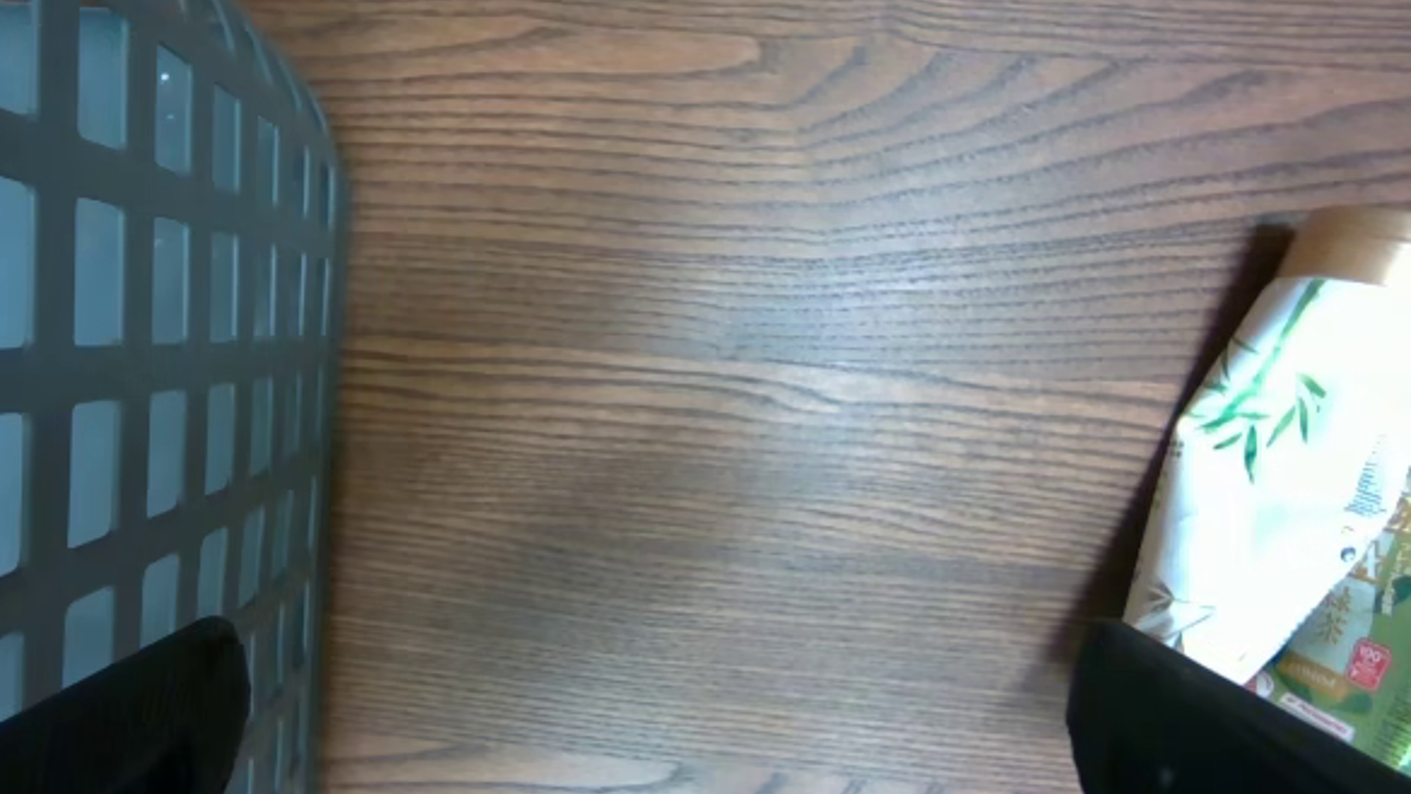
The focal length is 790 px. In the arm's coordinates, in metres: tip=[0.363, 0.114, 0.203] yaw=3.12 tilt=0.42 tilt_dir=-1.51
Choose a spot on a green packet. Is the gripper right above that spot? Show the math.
Green packet: at (1339, 674)
Spot straight below the gripper: (661, 454)
Gap right in the image ≈ 0.233 m
Gap up in the image ≈ -0.068 m
Image right, in the arm's axes = (cos(yaw), sin(yaw)) = (cos(3.12), sin(3.12)) = (-1.000, 0.022)
Image up, in the arm's axes = (-sin(yaw), cos(yaw)) = (-0.022, -1.000)
Move = gap right × image right + gap up × image up = 0.233 × (-1.000, 0.022) + (-0.068) × (-0.022, -1.000) = (-0.232, 0.073) m
Target = tip + move = (0.363, 0.114) + (-0.232, 0.073) = (0.131, 0.187) m
Distance to move = √((-0.232)² + 0.073²) = 0.243 m
Lined up (within 0.02 m)? 0.243 ≥ 0.02, so no
